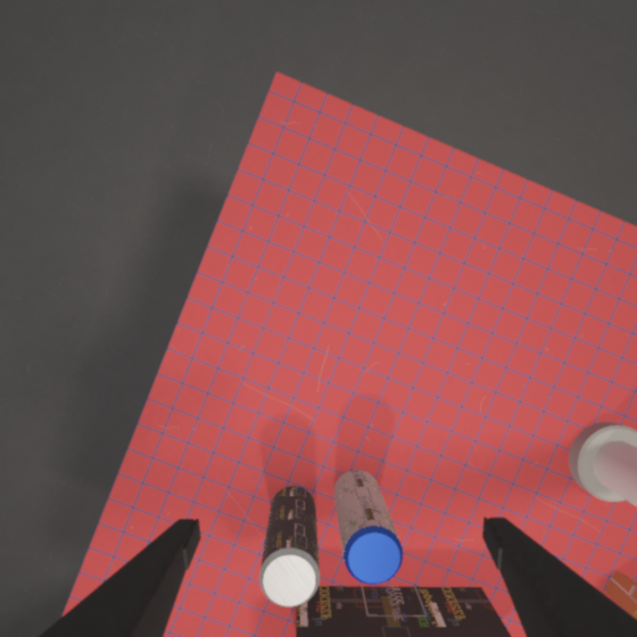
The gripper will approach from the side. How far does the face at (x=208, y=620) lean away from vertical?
Roughly 90 deg
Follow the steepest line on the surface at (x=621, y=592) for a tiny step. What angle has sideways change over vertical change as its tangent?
Roughly 0 deg
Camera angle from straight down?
Roughly 3 deg
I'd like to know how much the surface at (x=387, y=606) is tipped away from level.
Roughly 90 deg
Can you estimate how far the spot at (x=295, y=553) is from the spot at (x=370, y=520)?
Roughly 7.2 cm
